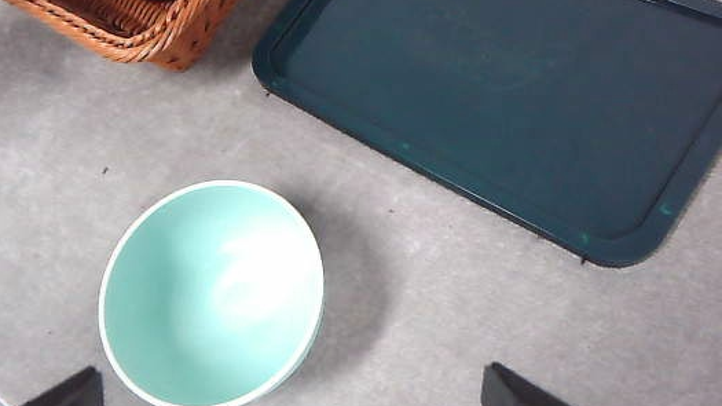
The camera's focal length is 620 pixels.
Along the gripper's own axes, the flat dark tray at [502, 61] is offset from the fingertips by 12.4 cm to the right, 3.5 cm up and 27.6 cm forward.
